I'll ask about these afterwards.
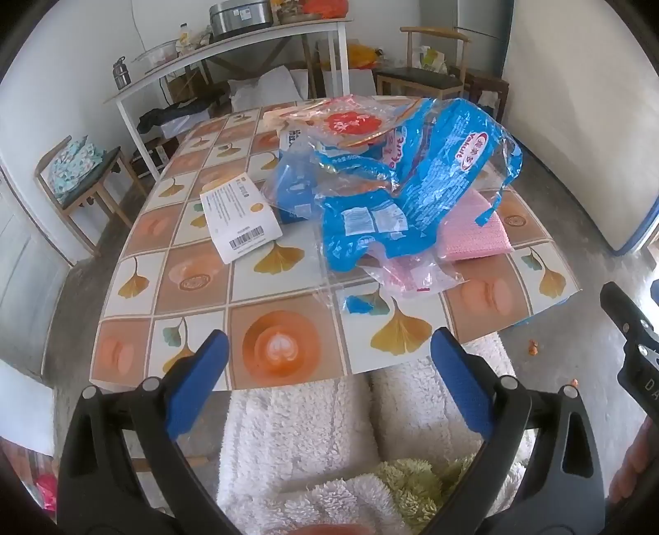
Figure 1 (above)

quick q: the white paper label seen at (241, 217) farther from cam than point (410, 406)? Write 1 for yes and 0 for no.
1
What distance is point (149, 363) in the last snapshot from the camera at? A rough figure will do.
The depth at point (149, 363) in the last snapshot is 188 millimetres.
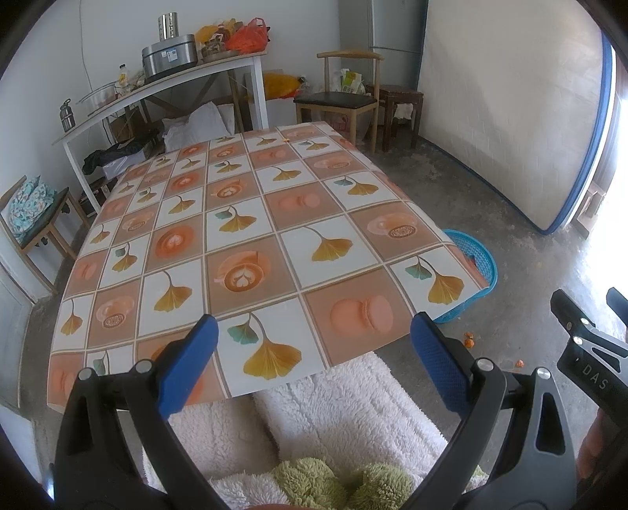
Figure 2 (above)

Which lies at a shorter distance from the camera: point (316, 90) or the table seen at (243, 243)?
Comparing how far point (316, 90) and the table seen at (243, 243) are from the camera, the nearer is the table seen at (243, 243).
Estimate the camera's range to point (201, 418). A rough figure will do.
Looking through the camera, point (201, 418) is about 172 millimetres away.
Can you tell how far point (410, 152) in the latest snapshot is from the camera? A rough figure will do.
The camera is separated from point (410, 152) in the latest snapshot by 1531 millimetres.
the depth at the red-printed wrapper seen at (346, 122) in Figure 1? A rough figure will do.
The z-distance from the camera to the red-printed wrapper seen at (346, 122) in Figure 1 is 271 millimetres.
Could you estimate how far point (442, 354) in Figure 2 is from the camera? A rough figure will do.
Point (442, 354) in Figure 2 lies at roughly 78 millimetres from the camera.
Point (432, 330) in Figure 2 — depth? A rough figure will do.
From the lens, point (432, 330) in Figure 2 is about 90 millimetres away.
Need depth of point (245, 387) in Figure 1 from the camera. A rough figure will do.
In camera coordinates, point (245, 387) in Figure 1 has a depth of 181 millimetres.
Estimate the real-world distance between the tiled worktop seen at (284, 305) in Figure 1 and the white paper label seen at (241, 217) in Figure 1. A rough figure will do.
distance from the tiled worktop seen at (284, 305) in Figure 1 to the white paper label seen at (241, 217) in Figure 1 is roughly 105 millimetres
